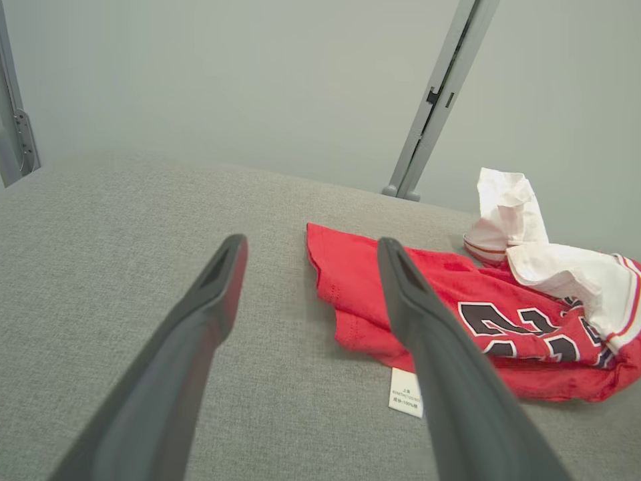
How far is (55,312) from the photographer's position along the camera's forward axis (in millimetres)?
230

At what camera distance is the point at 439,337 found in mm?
73

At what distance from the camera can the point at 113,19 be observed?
0.645 m

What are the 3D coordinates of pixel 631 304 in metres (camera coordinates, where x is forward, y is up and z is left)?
(0.309, -0.060, -0.291)

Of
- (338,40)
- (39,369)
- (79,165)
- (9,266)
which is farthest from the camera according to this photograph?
(338,40)

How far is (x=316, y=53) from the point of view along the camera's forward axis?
2.304 feet

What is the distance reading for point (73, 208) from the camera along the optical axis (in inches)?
12.77

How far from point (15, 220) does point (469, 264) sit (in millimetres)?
473

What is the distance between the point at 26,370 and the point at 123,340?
0.194ft

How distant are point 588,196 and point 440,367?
3.622 feet

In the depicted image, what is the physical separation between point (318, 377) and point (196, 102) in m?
0.733

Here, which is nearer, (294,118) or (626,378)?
(626,378)

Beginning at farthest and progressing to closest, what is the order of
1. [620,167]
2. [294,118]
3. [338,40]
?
[620,167]
[294,118]
[338,40]

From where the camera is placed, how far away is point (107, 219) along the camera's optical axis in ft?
1.051

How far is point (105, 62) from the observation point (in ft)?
2.279

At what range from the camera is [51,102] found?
0.740 m

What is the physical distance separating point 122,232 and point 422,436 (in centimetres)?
31.4

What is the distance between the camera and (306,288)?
0.305 m

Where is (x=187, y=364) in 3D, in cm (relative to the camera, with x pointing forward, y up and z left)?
(6.4, -2.5, 2.7)

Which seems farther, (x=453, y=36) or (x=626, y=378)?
(x=453, y=36)

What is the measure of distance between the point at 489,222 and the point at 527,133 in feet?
1.926

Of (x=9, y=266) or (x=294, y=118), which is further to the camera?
(x=294, y=118)

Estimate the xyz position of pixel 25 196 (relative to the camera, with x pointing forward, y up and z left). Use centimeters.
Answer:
(33.1, 4.9, 32.7)
